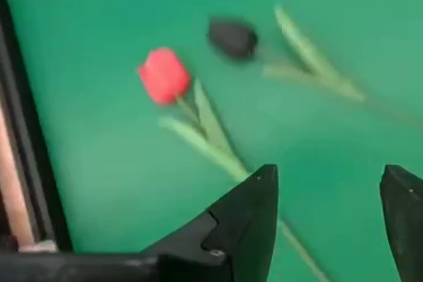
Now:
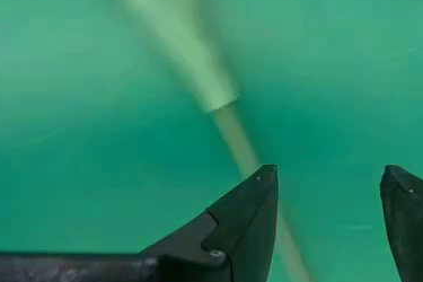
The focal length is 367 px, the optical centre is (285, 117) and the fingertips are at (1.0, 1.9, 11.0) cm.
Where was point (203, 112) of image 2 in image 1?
[230, 179]
